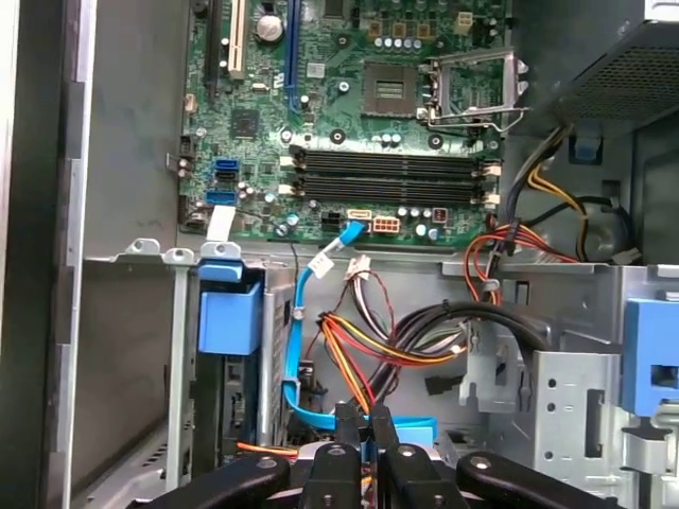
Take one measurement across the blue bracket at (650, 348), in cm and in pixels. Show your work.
Actual size ≈ 4.6 cm
Opposite edges: (650, 299), (650, 416)
Size in the image = 416 − 299 = 117 px
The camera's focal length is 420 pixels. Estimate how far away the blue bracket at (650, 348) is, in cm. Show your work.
Depth = focal length × actual size / size in the image = 420 × 4.6 / 117 = 16.5 cm
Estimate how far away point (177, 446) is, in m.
0.18
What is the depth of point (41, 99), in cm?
16.5
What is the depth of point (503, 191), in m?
0.33
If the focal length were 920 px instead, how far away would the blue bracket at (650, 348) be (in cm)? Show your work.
Depth = focal length × actual size / size in the image = 920 × 4.6 / 117 = 36.2 cm
